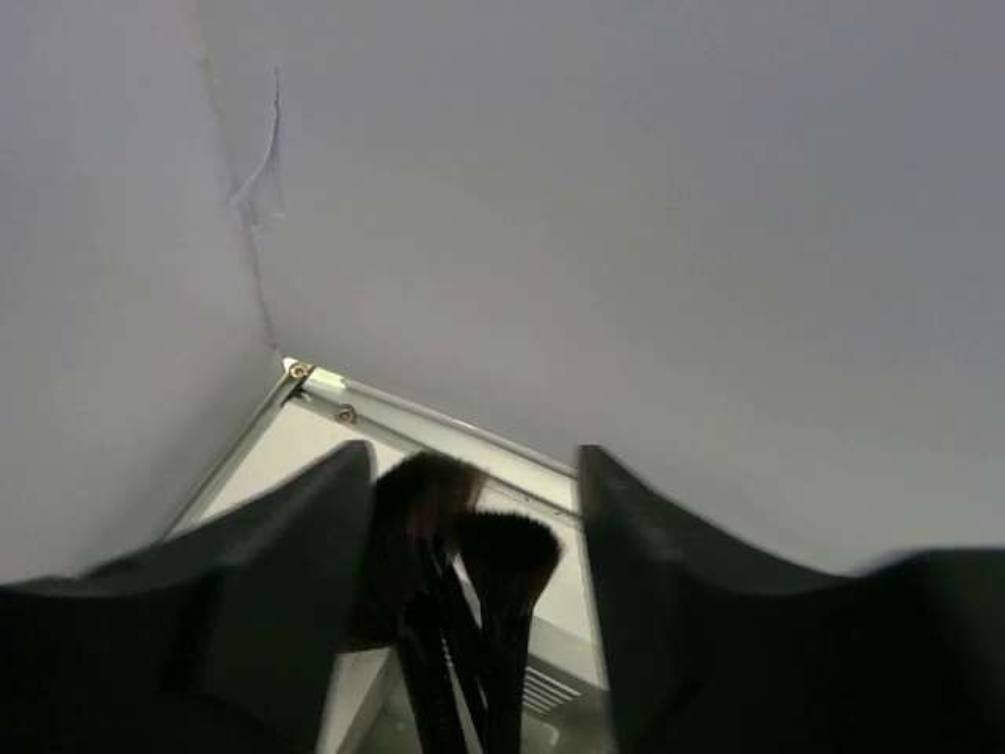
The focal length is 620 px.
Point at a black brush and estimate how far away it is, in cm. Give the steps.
Position in the image: (431, 487)
Edges: (355, 651), (441, 456)
Size in pixels = √((441 − 355)² + (651 − 456)²) = 213 px
Physical size ≈ 5.9 cm
Depth = focal length × physical size ÷ size in pixels = 620 × 5.9 ÷ 213 = 17.2 cm
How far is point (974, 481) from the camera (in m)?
0.247
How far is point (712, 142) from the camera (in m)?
0.185
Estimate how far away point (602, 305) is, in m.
0.258
